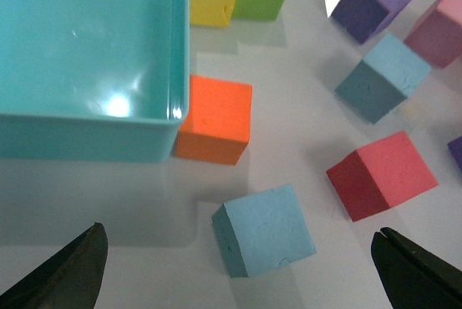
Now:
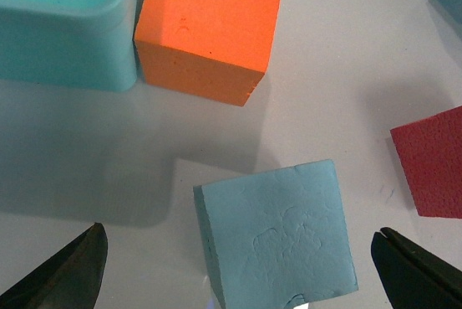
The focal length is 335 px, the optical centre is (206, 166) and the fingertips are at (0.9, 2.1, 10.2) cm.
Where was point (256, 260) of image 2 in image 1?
[258, 240]
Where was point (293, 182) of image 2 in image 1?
[272, 197]
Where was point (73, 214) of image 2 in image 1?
[134, 243]
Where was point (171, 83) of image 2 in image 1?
[192, 154]
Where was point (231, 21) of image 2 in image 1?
[227, 118]
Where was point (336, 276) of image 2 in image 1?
[303, 246]
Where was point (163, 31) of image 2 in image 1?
[193, 126]
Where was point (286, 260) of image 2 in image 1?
[275, 239]
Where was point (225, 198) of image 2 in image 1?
[237, 208]
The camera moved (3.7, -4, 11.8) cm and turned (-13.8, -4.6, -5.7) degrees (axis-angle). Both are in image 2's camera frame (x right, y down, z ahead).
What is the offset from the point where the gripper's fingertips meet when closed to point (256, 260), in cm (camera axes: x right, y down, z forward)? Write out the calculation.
Match in image 1: (258, 240)
Lens distortion: small
Without the rotation = (258, 240) rotated by (13.8, 4.6, 5.7) degrees = (281, 165)
Parallax in y = 165 − 260 = -95 px
Pixels from centre = 165 − 166 = -1 px
Depth = (focal length × move down − pixels from centre × move ahead) ÷ parallax = (335 × (-4) − (-1) × 11.8) ÷ (-95) = (-1340 − (-11.8)) ÷ (-95) = -1328.2 ÷ (-95) = 14.0 cm
Right of the camera = (x − centre x) × depth ÷ focal length = (256 − 206) × 14.0 ÷ 335 = 2.1 cm
Down from the camera = (y − centre y) × depth ÷ focal length = (260 − 166) × 14.0 ÷ 335 = 3.9 cm
From the fingertips = (right, down, depth) − fingertips = (2.1, 3.9, 14.0) − (0.9, 2.1, 10.2) = (1.2, 1.8, 3.8) cm
If I closed now, would that point be between the fingertips? no
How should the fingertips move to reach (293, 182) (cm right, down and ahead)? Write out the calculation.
Match in image 1: (272, 197)
Lens distortion: small
Without the rotation = (272, 197) rotated by (13.8, 4.6, 5.7) degrees = (301, 124)
Parallax in y = 124 − 182 = -58 px
Pixels from centre = 124 − 166 = -42 px
Depth = (focal length × move down − pixels from centre × move ahead) ÷ parallax = (335 × (-4) − (-42) × 11.8) ÷ (-58) = (-1340 − (-495.6)) ÷ (-58) = -844.4 ÷ (-58) = 14.6 cm
Right of the camera = (x − centre x) × depth ÷ focal length = (293 − 206) × 14.6 ÷ 335 = 3.8 cm
Down from the camera = (y − centre y) × depth ÷ focal length = (182 − 166) × 14.6 ÷ 335 = 0.7 cm
From the fingertips = (right, down, depth) − fingertips = (3.8, 0.7, 14.6) − (0.9, 2.1, 10.2) = (2.9, -1.4, 4.4) cm
If I closed now, would that point be between the fingertips? no
